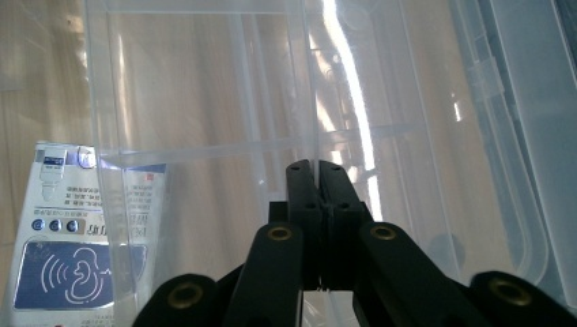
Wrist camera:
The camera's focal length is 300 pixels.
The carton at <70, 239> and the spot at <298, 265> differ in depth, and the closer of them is the spot at <298, 265>.
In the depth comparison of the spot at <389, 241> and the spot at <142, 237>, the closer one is the spot at <389, 241>.
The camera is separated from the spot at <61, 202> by 20.1 cm.
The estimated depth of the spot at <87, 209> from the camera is 20.5 cm.
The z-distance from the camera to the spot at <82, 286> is 19.7 cm.
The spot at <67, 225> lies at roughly 20.0 cm from the camera.
